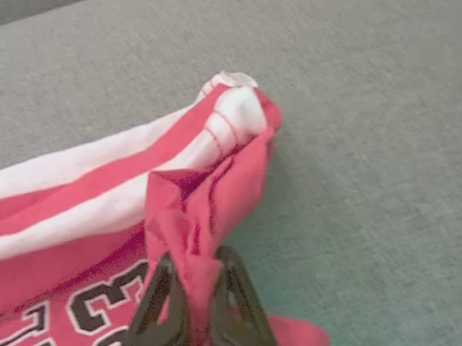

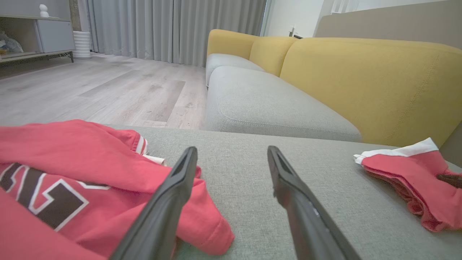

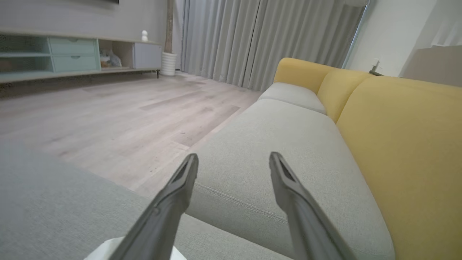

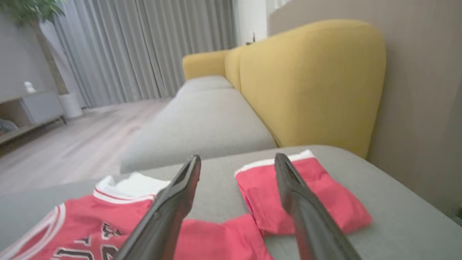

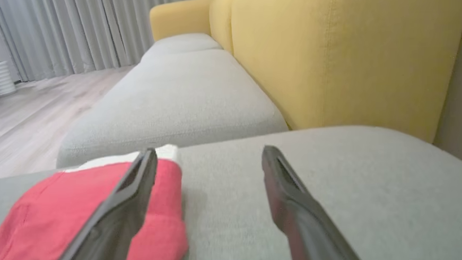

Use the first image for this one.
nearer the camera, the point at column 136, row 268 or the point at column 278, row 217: point at column 136, row 268
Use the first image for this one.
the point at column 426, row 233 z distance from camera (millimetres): 174
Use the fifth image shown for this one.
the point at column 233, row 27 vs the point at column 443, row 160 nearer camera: point at column 443, row 160
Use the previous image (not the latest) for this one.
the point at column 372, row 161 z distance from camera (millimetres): 677
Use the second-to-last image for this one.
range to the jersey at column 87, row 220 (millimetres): 292
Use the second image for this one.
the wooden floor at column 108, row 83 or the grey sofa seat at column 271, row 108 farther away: wooden floor
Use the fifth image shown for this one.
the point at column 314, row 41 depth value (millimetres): 548
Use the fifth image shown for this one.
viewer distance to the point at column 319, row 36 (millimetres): 534
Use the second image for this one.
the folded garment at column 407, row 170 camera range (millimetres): 243
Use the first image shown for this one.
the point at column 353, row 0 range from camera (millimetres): 277
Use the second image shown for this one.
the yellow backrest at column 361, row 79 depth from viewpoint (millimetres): 739
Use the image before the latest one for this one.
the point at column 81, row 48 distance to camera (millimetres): 3160
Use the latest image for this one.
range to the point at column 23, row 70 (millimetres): 3186
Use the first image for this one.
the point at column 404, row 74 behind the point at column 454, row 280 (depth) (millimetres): 69
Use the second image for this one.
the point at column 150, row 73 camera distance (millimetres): 2230
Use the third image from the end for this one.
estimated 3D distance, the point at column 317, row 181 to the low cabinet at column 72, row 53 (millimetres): 2226
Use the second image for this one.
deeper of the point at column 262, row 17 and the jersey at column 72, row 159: point at column 262, row 17
